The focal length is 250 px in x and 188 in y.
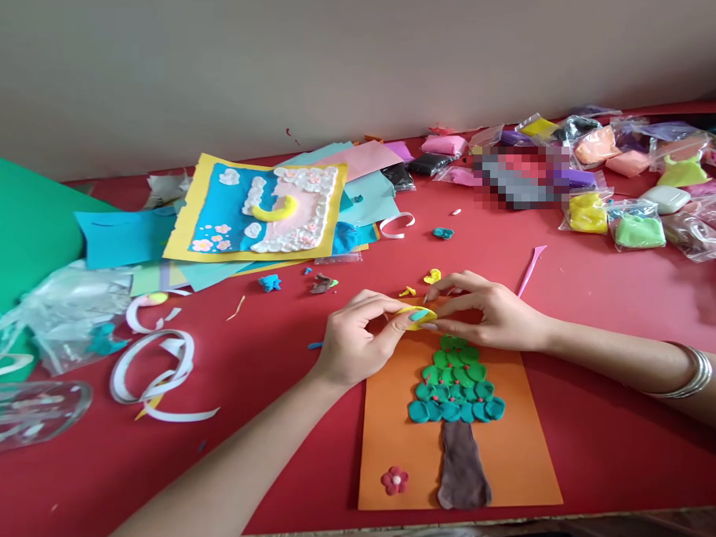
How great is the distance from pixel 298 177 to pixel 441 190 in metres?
0.219

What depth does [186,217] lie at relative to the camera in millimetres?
410

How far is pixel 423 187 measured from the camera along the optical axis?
1.220ft

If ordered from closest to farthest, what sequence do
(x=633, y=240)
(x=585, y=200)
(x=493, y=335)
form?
(x=493, y=335), (x=633, y=240), (x=585, y=200)

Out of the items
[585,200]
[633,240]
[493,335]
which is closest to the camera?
[493,335]

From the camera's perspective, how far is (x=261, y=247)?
15.31 inches

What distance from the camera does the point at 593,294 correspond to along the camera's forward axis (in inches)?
8.12

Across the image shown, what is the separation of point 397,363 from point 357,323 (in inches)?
3.08

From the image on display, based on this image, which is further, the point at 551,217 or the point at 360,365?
the point at 551,217

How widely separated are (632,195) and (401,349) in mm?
395

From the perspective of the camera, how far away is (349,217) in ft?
1.229

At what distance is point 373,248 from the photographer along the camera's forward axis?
336 mm

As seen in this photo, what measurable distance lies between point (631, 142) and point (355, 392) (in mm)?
577

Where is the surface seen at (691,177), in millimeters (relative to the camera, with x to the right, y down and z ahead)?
(394, -146, 198)

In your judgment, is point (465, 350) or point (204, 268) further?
point (204, 268)

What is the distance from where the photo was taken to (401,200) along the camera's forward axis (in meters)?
0.372

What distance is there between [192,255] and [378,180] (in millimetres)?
290

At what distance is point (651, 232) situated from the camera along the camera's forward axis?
0.196 meters

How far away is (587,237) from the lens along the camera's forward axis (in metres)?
0.239

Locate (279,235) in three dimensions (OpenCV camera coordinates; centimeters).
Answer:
(-10.1, -6.1, 38.9)

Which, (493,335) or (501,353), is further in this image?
(501,353)

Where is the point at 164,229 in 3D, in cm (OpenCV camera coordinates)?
(-27.8, -8.0, 47.8)

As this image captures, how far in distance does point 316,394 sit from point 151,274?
13.50 inches
